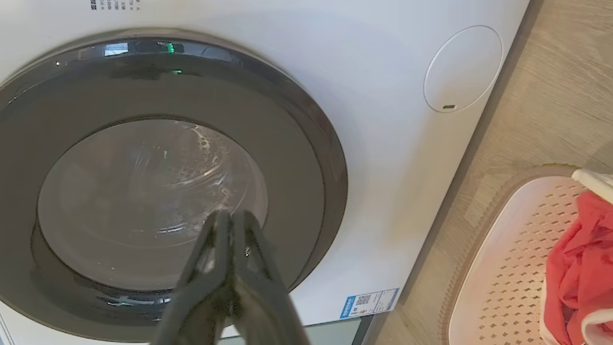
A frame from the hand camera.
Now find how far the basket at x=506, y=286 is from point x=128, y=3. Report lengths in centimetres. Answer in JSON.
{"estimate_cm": 51.8}
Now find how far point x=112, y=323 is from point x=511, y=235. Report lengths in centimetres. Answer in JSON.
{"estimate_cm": 53.0}
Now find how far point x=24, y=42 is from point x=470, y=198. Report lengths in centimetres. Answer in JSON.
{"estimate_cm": 64.2}
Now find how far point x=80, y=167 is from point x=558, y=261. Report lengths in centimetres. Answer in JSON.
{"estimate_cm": 54.5}
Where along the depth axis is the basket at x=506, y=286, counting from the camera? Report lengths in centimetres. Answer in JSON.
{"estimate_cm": 50.4}
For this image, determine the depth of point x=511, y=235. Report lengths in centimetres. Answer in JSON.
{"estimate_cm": 46.4}
